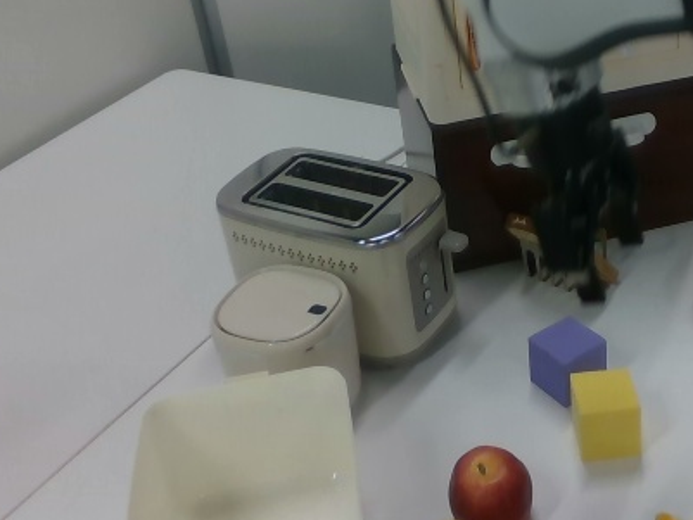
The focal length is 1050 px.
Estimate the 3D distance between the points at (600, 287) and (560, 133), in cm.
13.2
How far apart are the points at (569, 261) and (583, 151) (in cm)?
8.7
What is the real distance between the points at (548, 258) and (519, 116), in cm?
11.6
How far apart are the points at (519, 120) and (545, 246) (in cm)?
10.2
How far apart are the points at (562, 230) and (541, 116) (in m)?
0.093
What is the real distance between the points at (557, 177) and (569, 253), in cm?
6.1
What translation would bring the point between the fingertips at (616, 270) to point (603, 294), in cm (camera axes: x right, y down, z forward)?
-1.6, 1.7, -4.3
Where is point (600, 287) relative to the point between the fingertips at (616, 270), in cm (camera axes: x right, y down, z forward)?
-1.9, 1.1, -4.7
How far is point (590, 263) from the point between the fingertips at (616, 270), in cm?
6.6
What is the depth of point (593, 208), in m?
0.841
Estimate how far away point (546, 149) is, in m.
0.821
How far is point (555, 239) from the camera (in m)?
0.817
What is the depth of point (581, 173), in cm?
84.3
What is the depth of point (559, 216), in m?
0.808
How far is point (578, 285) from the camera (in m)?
0.850
